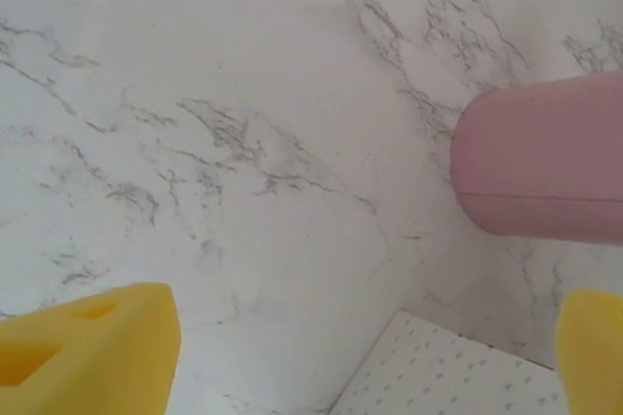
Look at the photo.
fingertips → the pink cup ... 0.229 m
